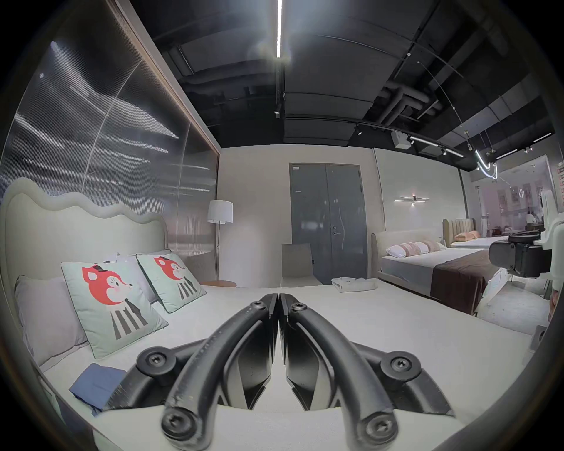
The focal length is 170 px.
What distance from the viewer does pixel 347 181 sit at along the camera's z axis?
3038 mm

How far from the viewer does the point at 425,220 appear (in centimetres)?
294.9

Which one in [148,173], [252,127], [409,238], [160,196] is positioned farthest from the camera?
[252,127]

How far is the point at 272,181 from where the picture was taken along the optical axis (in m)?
3.00

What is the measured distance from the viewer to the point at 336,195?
301.0 cm

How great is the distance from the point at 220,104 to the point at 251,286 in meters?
3.74

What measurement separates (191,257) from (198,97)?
3064mm

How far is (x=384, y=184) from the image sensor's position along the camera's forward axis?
3.02 m

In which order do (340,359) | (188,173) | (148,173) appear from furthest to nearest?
(188,173)
(148,173)
(340,359)

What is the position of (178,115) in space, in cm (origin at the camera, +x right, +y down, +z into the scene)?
(-129.3, -136.6, 152.6)

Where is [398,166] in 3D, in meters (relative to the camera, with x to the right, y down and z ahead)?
(2.639, -1.351, 3.070)

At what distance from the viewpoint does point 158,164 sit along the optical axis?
1.30 metres

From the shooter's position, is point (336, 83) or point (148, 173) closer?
point (148, 173)

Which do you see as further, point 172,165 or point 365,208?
point 365,208

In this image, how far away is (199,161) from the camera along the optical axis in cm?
226.8

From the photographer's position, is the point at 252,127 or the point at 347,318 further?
the point at 252,127

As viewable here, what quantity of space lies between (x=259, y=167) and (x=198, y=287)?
8.220ft

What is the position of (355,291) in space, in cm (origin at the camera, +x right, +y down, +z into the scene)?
(52.1, 47.2, 106.5)

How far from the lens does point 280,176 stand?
3013 millimetres

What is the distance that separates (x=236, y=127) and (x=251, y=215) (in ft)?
6.43

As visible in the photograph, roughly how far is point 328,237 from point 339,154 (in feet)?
5.55

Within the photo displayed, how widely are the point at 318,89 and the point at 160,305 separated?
8.907ft

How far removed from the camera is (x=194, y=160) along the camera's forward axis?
2103mm
